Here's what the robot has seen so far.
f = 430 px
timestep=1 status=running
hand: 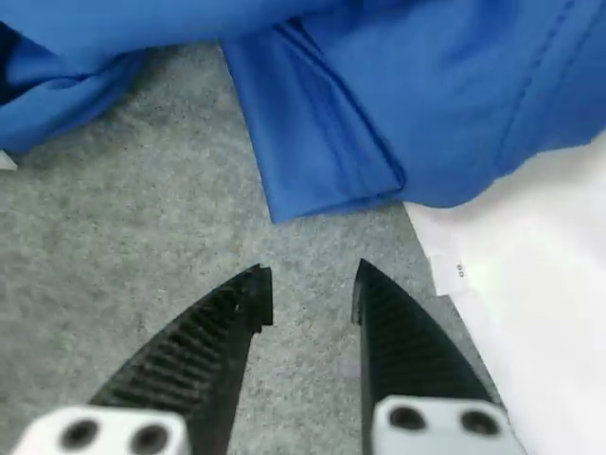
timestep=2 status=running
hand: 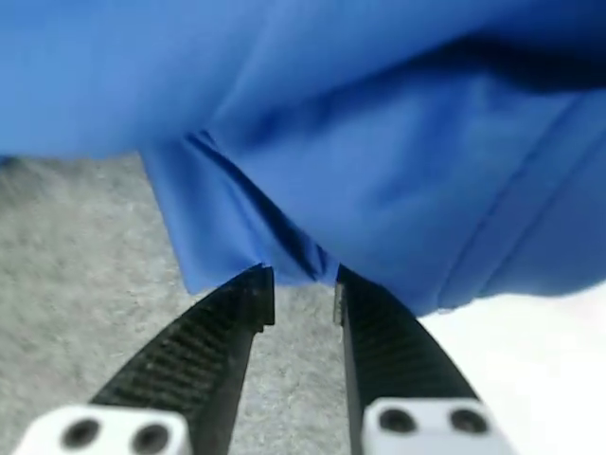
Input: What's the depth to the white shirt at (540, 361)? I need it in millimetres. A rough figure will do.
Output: 159 millimetres
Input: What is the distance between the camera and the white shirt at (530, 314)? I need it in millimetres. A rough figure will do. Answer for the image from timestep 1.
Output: 163 millimetres
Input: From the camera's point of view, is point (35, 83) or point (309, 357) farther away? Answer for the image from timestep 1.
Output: point (309, 357)
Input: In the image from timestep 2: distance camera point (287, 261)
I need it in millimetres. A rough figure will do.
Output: 126 millimetres
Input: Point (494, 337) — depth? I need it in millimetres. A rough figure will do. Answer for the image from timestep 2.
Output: 155 millimetres
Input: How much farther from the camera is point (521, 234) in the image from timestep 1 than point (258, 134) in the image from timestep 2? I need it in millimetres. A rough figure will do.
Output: 44 millimetres
